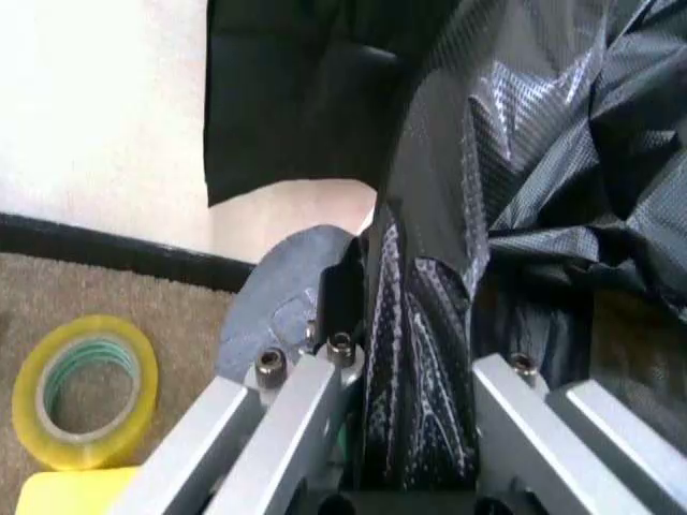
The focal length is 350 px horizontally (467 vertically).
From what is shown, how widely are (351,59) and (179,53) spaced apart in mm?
148

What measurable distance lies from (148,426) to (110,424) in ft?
0.17

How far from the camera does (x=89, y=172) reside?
14.45 inches

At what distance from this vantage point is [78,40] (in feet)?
0.92

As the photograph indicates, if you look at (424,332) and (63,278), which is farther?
(63,278)

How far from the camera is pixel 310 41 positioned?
0.863 feet

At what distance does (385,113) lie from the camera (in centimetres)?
31.8

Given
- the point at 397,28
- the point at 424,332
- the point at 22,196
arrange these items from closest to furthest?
1. the point at 424,332
2. the point at 397,28
3. the point at 22,196

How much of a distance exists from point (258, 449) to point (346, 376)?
0.109ft

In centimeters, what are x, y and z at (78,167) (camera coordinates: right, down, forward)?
(-27.7, -7.3, 36.1)

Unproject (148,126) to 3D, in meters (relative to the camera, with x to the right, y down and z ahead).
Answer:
(-0.190, -0.099, 0.339)

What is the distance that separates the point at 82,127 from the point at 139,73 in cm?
8.1

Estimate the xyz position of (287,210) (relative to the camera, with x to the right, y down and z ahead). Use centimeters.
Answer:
(-6.8, -4.7, 43.7)

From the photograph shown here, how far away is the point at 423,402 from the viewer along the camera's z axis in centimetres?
8.4

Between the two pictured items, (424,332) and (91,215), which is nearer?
(424,332)

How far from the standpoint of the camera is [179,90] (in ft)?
1.04

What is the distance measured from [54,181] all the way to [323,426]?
43.2 centimetres

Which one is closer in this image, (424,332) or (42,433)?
(424,332)

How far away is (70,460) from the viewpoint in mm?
334

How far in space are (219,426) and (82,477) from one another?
1.226 ft

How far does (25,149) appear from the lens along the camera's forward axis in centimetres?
34.0

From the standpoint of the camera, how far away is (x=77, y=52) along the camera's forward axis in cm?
28.6

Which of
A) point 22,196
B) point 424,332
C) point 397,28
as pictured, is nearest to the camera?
point 424,332
